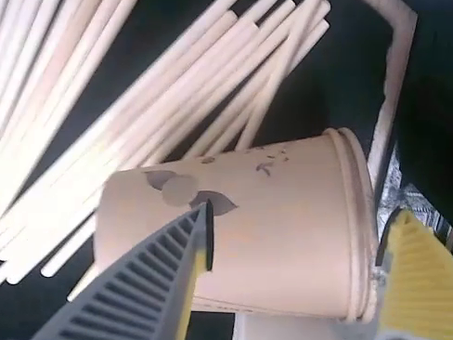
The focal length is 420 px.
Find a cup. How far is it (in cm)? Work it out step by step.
Location: (265, 225)
Edge pixels: (96, 224), (374, 224)
Apparent size = 374 - 96 = 278 px
Physical size: about 9.7 cm
Distance from the camera = focal length * physical size / apparent size = 420 * 9.7 / 278 = 14.7 cm
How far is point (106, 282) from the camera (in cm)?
9.3
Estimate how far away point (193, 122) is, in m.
0.198
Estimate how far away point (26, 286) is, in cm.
22.8
